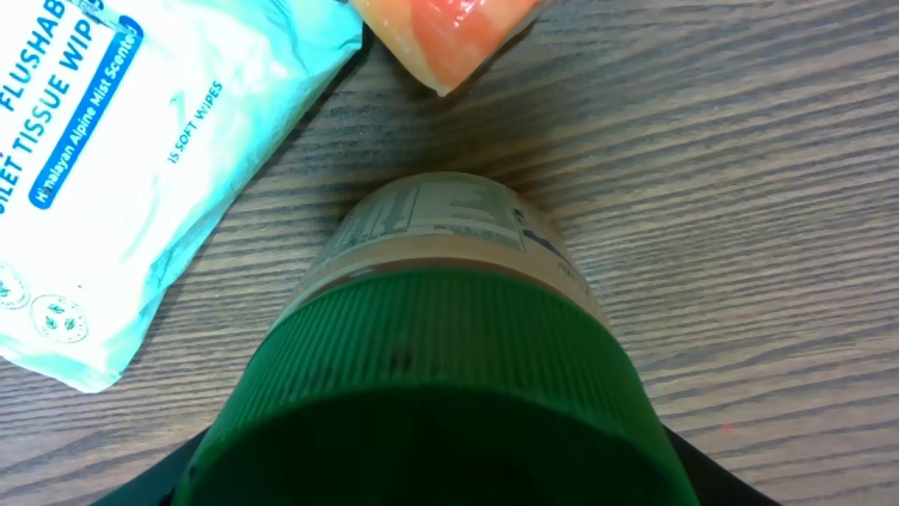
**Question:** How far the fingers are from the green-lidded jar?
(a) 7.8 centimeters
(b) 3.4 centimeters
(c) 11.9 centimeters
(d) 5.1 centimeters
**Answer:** (d) 5.1 centimeters

